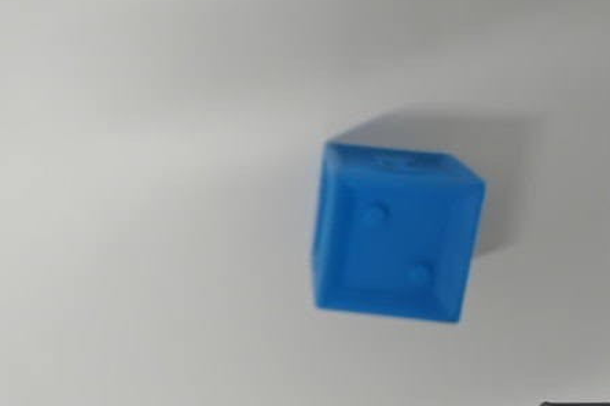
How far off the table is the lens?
~0.300m
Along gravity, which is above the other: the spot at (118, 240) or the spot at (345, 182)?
The spot at (345, 182)
